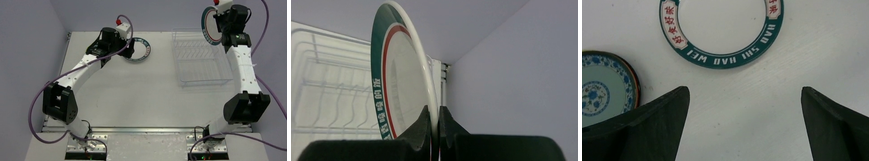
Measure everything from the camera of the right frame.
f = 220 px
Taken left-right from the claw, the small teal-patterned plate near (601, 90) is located 0.226 m left.
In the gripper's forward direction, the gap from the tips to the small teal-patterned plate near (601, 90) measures 0.100 m.
